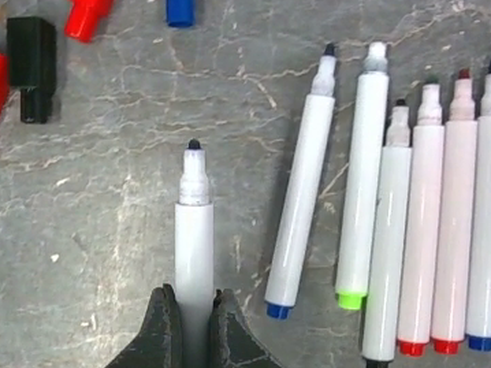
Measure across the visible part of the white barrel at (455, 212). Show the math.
True span ~ 7.1 cm
Edges: (446, 353), (462, 120)
Span in the image = sqrt((462 - 446)**2 + (353 - 120)**2) = 234 px
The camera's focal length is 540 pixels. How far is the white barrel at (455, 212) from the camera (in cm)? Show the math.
Distance = focal length * true span / span in the image = 540 * 7.1 / 234 = 16.4 cm
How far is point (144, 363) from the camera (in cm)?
9.3
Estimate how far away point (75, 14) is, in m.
0.17
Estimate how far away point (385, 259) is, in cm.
16.3
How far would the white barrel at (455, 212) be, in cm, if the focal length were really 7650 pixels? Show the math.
Distance = focal length * true span / span in the image = 7650 * 7.1 / 234 = 232.1 cm
